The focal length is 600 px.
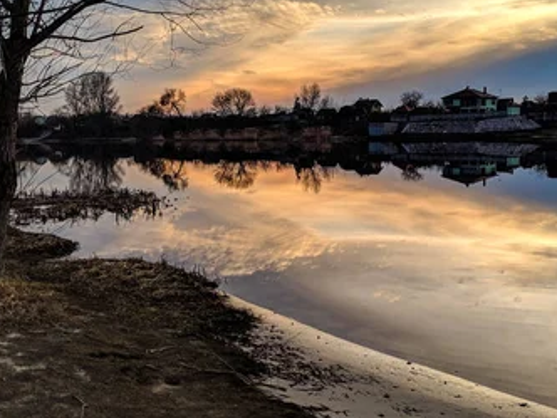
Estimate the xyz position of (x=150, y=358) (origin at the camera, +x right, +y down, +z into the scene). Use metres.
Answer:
(-1.47, 1.72, 7.02)

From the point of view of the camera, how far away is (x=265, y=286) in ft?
41.6

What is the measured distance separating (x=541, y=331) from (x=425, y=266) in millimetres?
5063

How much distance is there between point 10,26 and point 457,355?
7.54 metres

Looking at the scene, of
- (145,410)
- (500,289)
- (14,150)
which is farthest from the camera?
(500,289)

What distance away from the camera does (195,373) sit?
6.72 meters

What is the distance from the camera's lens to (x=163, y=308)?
962 centimetres

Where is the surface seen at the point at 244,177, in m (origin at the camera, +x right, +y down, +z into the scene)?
(-2.58, -2.44, 45.31)

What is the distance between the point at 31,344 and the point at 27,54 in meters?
3.81

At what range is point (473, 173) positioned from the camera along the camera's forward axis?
44.7 metres

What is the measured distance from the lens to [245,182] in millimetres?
41163

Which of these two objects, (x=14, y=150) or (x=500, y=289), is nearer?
(x=14, y=150)

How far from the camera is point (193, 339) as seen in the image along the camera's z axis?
8.00m

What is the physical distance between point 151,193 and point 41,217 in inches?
340

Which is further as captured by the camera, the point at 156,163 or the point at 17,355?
the point at 156,163

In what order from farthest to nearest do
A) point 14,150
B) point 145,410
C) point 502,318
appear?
point 502,318 > point 14,150 > point 145,410

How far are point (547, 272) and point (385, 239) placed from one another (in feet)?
18.4

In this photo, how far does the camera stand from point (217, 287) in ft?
39.3

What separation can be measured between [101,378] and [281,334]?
11.1 ft

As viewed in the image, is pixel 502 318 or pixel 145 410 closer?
pixel 145 410

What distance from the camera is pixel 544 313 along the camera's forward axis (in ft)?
34.3

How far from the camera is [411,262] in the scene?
14.9m

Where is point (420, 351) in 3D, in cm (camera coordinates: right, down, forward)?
(207, 207, 870)
